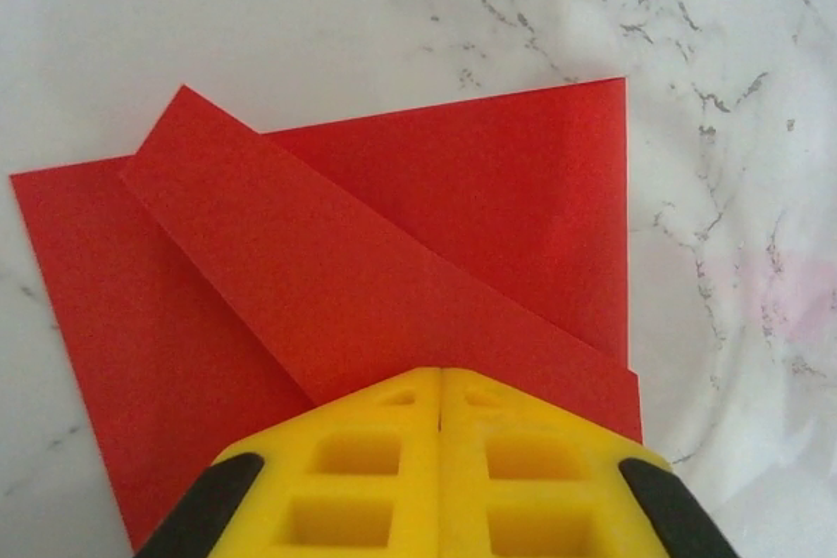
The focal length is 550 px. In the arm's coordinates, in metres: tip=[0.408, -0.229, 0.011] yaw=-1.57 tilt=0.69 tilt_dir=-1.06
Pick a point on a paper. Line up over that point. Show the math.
Paper: at (482, 207)
Going straight down, the gripper lands at: (440, 399)
Offset right in the image ~ 0.007 m
Offset up in the image ~ 0.033 m
Image right, in the arm's axes = (cos(yaw), sin(yaw)) = (cos(-1.57), sin(-1.57)) = (0.001, -1.000)
Image up, in the arm's axes = (-sin(yaw), cos(yaw)) = (1.000, 0.001)
Move = offset right * image right + offset up * image up = 0.007 * (0.001, -1.000) + 0.033 * (1.000, 0.001) = (0.033, -0.007) m
Goal = tip + move = (0.408, -0.229) + (0.033, -0.007) = (0.441, -0.236) m
Length of the move = sqrt(0.033**2 + (-0.007)**2) = 0.034 m
Lined up already (within 0.02 m)? 0.034 >= 0.02, so no
